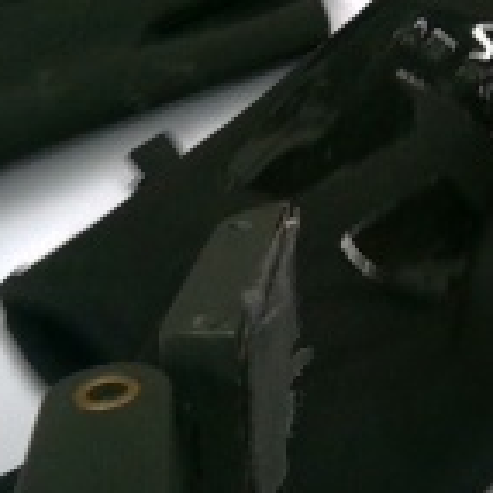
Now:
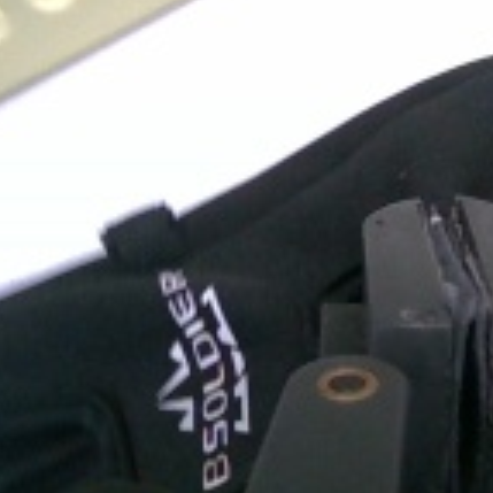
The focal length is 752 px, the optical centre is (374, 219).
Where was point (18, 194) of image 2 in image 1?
out of view
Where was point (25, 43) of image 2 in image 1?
out of view
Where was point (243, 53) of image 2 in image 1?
out of view
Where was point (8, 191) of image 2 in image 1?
out of view
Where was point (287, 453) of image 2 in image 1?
on the gripper
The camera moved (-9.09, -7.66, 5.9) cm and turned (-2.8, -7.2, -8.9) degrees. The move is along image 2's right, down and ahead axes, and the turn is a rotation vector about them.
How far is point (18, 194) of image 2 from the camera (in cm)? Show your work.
Match in image 1: out of view, so can't triangulate
Depth ≈ 14.8 cm
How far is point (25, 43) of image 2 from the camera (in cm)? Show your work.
Match in image 1: out of view, so can't triangulate
Depth ≈ 15.0 cm
